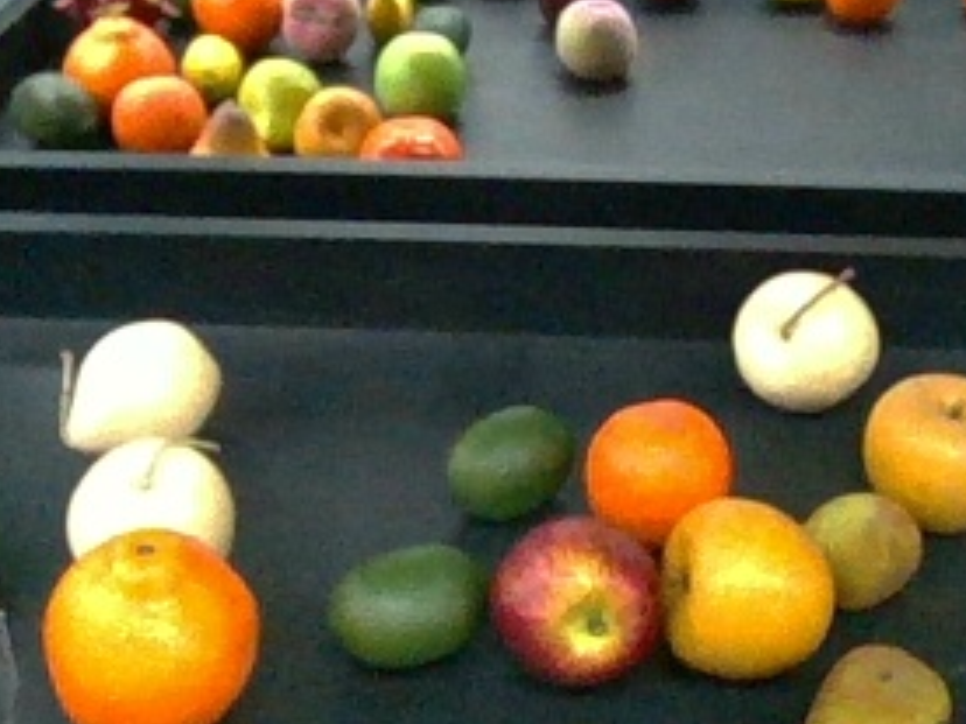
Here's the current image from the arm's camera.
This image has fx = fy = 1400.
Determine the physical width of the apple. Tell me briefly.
Looks like 0.080 m.
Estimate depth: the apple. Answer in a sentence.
It's about 0.661 m away.
